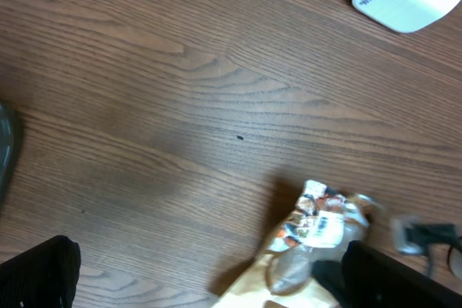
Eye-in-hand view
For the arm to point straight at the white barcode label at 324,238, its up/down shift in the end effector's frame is 16.6 cm down.
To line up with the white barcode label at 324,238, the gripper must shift right.
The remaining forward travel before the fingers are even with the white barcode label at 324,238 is 18.6 cm.
